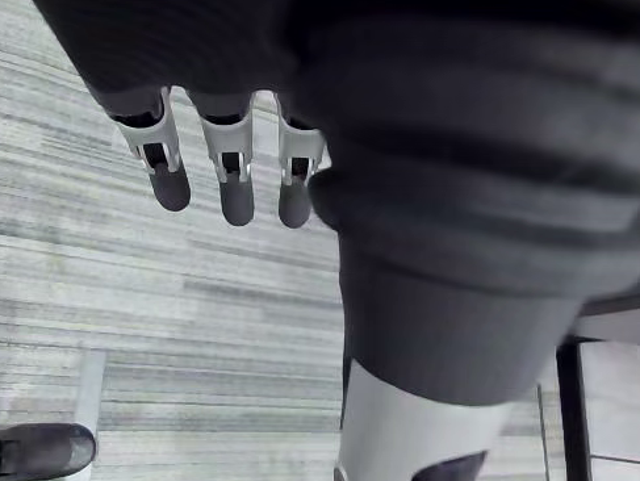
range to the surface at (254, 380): 63.5 cm
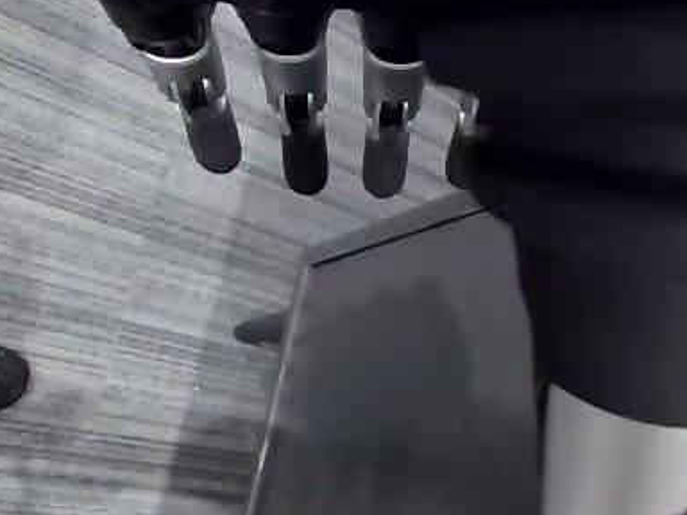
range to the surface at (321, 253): 40.6 cm
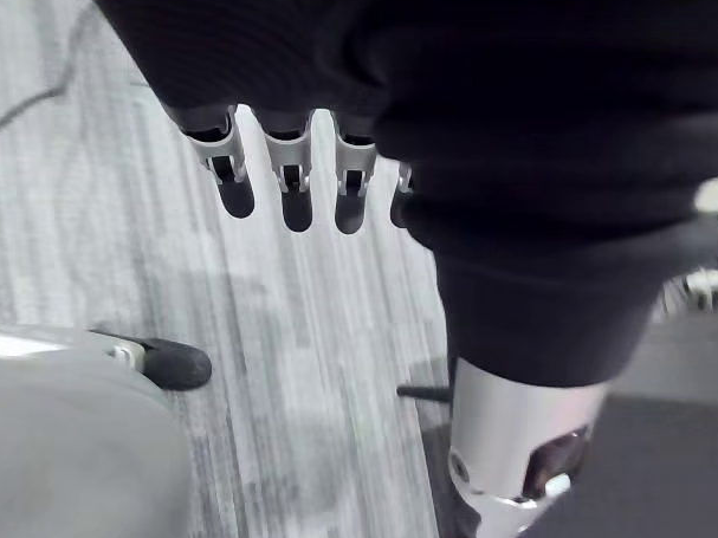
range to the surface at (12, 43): 53.1 cm
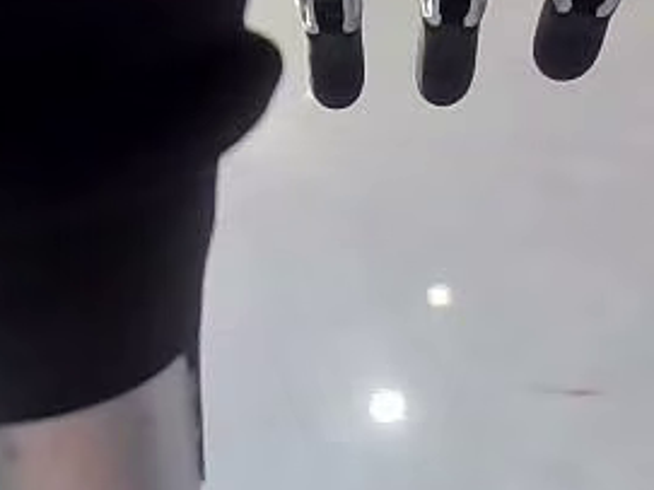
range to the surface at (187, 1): 4.5 cm
